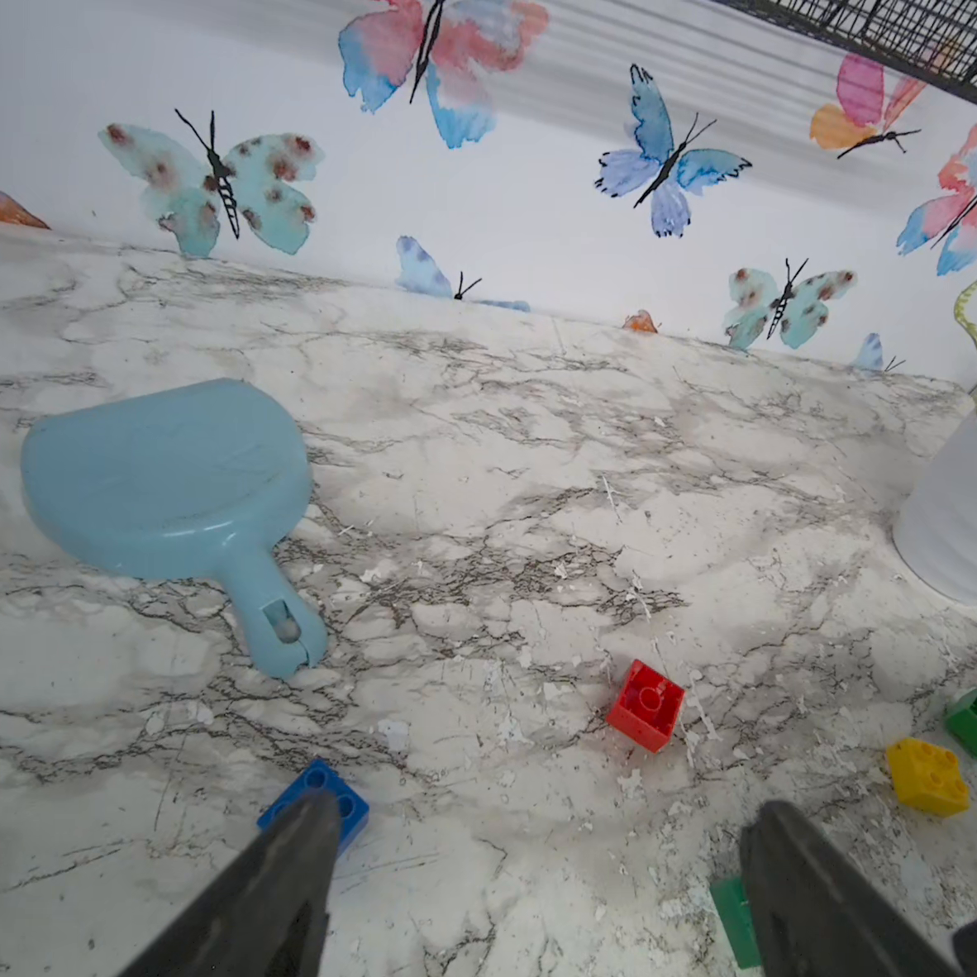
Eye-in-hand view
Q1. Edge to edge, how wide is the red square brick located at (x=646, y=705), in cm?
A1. 3.3 centimeters

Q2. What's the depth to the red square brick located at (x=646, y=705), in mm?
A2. 305 millimeters

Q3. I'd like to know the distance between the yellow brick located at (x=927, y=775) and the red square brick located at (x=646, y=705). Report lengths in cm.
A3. 16.8 centimeters

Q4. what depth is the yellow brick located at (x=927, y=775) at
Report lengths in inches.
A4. 12.5 inches

